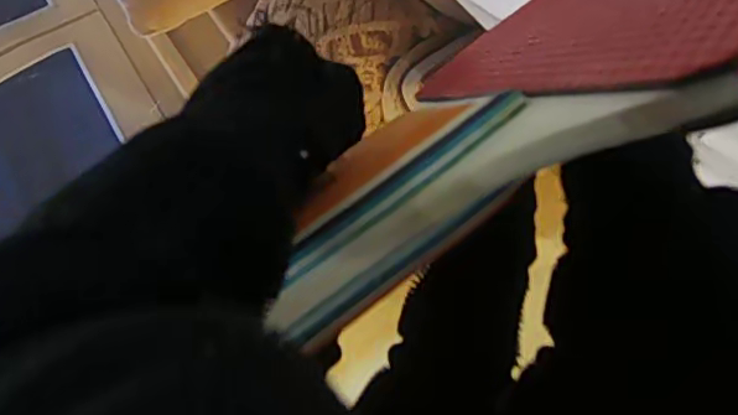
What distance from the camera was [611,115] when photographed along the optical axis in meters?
0.08

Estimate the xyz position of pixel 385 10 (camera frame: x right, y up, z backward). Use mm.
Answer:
(14, 171, -572)

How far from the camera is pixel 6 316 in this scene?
0.199 feet

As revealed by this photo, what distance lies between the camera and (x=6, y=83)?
0.58 m

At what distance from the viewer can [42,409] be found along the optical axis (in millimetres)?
54

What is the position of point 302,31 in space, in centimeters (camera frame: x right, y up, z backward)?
(-5.7, 15.2, -56.8)

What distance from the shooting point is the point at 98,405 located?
0.177 feet

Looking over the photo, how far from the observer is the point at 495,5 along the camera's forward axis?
0.41 meters

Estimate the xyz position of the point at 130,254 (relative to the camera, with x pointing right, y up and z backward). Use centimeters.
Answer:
(-2.4, -0.5, -6.8)

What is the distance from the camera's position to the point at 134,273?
0.07 m

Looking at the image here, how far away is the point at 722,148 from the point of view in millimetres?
316

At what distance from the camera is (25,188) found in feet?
1.71
